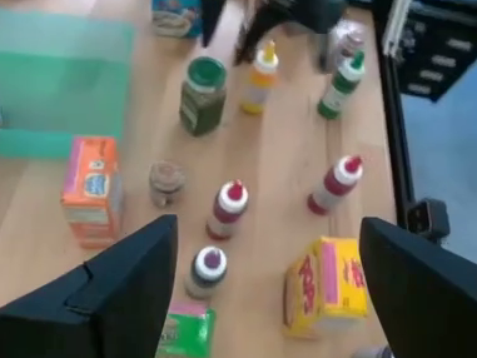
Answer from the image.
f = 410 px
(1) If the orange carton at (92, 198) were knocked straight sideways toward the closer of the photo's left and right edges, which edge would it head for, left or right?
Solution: left
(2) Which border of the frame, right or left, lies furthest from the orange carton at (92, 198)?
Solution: right
